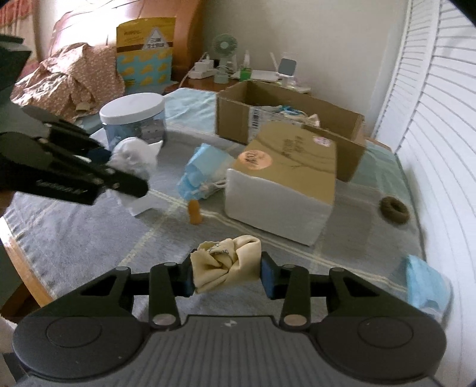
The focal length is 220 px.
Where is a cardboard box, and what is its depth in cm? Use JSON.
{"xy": [281, 182], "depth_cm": 17.7}
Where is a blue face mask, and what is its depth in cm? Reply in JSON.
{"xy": [205, 171], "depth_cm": 22.1}
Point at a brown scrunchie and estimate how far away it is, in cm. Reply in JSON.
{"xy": [394, 210], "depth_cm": 21.6}
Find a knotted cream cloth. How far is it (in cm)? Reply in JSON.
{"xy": [228, 262], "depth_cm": 12.6}
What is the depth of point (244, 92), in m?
0.380
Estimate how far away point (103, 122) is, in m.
0.254
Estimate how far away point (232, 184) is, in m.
0.193
